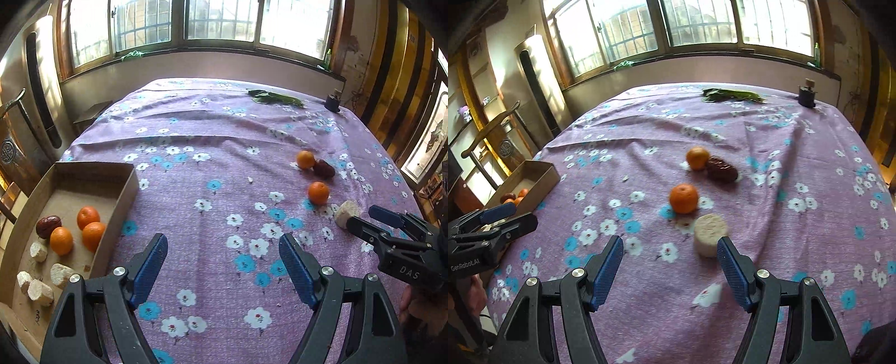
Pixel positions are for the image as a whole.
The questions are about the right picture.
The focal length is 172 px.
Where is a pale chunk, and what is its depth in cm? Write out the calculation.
Position in the image: (709, 234)
Edges: (693, 236), (728, 235)
Span in pixels = sqrt((728 - 693)^2 + (236 - 235)^2) = 35 px
Physical span: about 3.0 cm
Distance from the camera = focal length * physical span / span in pixels = 172 * 3.0 / 35 = 14.7 cm
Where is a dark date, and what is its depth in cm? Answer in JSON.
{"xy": [721, 169], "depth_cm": 20.4}
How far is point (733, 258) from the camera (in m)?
0.09
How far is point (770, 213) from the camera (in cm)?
14.7
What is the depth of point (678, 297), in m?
0.13
